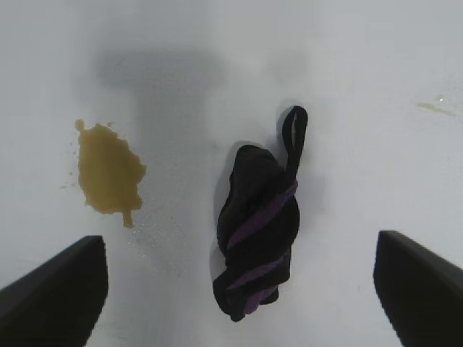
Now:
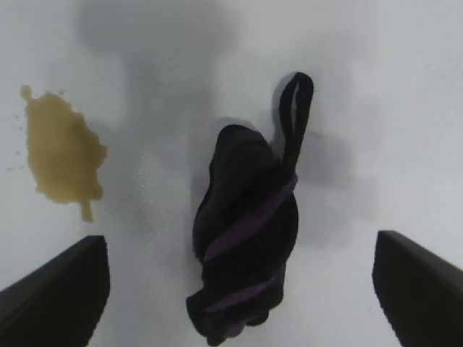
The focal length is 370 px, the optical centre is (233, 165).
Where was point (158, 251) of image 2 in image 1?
[187, 249]
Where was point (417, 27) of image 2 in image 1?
[382, 70]
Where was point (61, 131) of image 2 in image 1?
[108, 155]
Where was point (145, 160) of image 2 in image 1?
[176, 175]
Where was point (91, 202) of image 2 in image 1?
[132, 211]
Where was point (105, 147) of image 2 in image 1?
[144, 166]
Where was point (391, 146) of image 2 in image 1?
[368, 158]
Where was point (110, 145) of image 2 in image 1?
[148, 165]
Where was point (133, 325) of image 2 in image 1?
[166, 313]
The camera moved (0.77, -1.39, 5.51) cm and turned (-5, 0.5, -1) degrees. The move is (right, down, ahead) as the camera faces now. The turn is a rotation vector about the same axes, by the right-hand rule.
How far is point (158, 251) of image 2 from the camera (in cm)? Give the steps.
Match in image 1: (187, 249)
Lens distortion: small
With the camera's turn undone = (187, 249) rotated by (5, -0.5, 1) degrees = (183, 215)
Disparity in y = 215 - 251 = -36 px
Pixels from centre = 215 - 165 = 50 px
Depth = (focal length · move down - pixels from centre · move ahead) / disparity = (370 · (-1.39) - 50 · 5.51) / (-36) = (-514.3 - 275.5) / (-36) = -789.8 / (-36) = 21.9 cm
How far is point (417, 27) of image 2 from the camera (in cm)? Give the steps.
Match in image 1: (382, 70)
Lens distortion: small
With the camera's turn undone = (382, 70) rotated by (5, -0.5, 1) degrees = (384, 38)
Disparity in x = 384 - 417 = -33 px
Pixels from centre = 384 - 233 = 151 px
Depth = (focal length · move right - pixels from centre · move ahead) / disparity = (370 · 0.77 - 151 · 5.51) / (-33) = (284.9 - 832.01) / (-33) = -547.11 / (-33) = 16.6 cm
